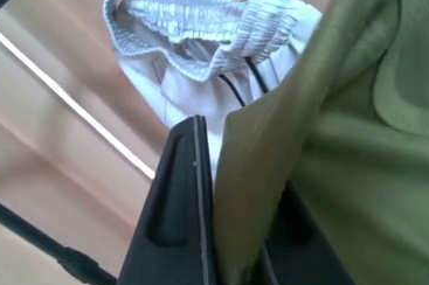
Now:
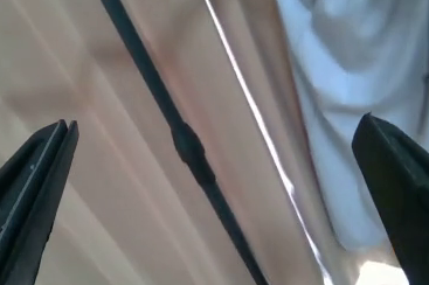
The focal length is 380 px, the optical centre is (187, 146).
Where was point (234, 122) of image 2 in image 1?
[136, 198]
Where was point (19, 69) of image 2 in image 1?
out of view
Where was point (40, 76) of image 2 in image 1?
out of view
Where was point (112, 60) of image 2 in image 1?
out of view
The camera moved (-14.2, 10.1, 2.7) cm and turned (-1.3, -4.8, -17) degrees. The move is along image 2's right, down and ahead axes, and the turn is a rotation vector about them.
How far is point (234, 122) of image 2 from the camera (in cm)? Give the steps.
Match in image 1: (136, 198)
Lens distortion: small
With the camera's turn undone = (136, 198) rotated by (1.3, 4.8, 17) degrees = (156, 177)
Parallax in x = 156 - 234 = -78 px
Pixels from centre = 156 - 187 = -31 px
Depth = (focal length * move right - pixels from centre * move ahead) / parallax = (380 * (-14.2) - (-31) * 2.7) / (-78) = (-5396 - (-83.7)) / (-78) = -5312.3 / (-78) = 68.1 cm
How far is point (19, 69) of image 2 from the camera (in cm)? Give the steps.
Match in image 1: out of view, so can't triangulate
Depth ≈ 57.8 cm
